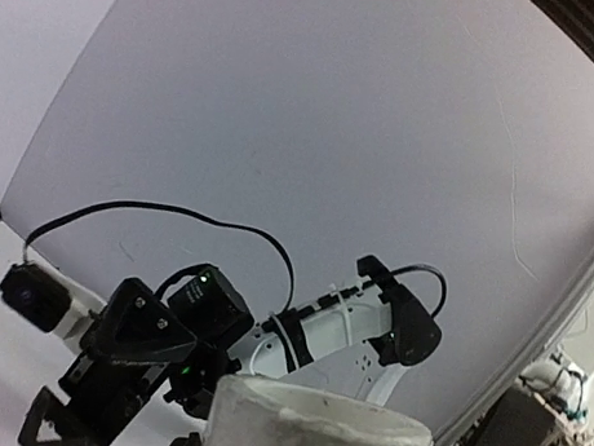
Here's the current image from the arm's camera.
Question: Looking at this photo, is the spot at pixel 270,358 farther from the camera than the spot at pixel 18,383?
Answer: no

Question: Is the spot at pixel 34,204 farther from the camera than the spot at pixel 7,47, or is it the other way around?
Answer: the spot at pixel 34,204

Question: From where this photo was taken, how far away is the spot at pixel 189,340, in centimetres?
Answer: 28 cm

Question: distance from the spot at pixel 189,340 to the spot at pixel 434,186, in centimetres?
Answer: 59 cm

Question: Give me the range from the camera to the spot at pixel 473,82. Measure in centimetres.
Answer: 72 cm

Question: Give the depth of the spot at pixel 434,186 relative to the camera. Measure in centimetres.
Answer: 75 cm

